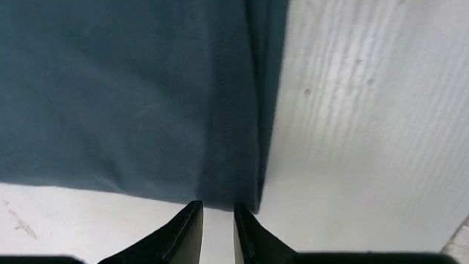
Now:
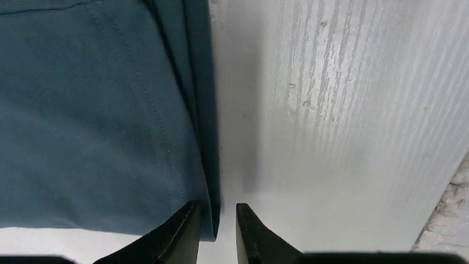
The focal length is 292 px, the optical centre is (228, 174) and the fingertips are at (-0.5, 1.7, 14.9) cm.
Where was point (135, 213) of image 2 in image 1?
[179, 182]
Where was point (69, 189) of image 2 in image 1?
[118, 150]
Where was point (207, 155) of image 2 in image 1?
[264, 126]
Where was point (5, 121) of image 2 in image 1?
[67, 74]
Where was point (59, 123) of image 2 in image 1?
[120, 82]
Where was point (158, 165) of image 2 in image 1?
[214, 132]
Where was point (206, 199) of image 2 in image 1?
[253, 174]
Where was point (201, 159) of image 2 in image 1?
[257, 130]
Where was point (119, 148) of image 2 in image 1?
[176, 111]
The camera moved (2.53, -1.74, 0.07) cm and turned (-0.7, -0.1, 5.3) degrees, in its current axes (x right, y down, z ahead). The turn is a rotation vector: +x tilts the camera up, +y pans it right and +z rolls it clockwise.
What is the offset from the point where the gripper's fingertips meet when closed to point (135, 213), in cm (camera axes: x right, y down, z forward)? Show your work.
In image 1: (179, 182)
Lens distortion: small
With the camera's turn undone = (179, 182) rotated by (0.7, 0.1, -5.3) degrees = (180, 183)
Disparity in x = 180 - 135 = 45 px
Pixels from centre = 180 - 228 = -48 px
Depth = (focal length * move right - pixels from centre * move ahead) / disparity = (292 * 2.53 - (-48) * 0.07) / 45 = (738.76 - (-3.36)) / 45 = 742.12 / 45 = 16.5 cm
Right of the camera = (x - centre x) * depth / focal length = (135 - 228) * 16.5 / 292 = -5.3 cm
Down from the camera = (y - centre y) * depth / focal length = (213 - 174) * 16.5 / 292 = 2.2 cm
Offset = (right, down, depth) - fingertips = (-5.3, 2.2, 16.5) - (-0.5, 1.7, 14.9) = (-4.8, 0.5, 1.6) cm
Would the fingertips close on that exact spot? maybe
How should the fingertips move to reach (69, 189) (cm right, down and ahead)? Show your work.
In image 1: (118, 150)
Lens distortion: small
With the camera's turn undone = (118, 150) rotated by (0.7, 0.1, -5.3) degrees = (117, 157)
Disparity in x = 117 - 69 = 48 px
Pixels from centre = 117 - 228 = -111 px
Depth = (focal length * move right - pixels from centre * move ahead) / disparity = (292 * 2.53 - (-111) * 0.07) / 48 = (738.76 - (-7.77)) / 48 = 746.53 / 48 = 15.6 cm
Right of the camera = (x - centre x) * depth / focal length = (69 - 228) * 15.6 / 292 = -8.5 cm
Down from the camera = (y - centre y) * depth / focal length = (189 - 174) * 15.6 / 292 = 0.8 cm
Offset = (right, down, depth) - fingertips = (-8.5, 0.8, 15.6) - (-0.5, 1.7, 14.9) = (-8.0, -0.9, 0.7) cm
Would the fingertips close on that exact spot? no
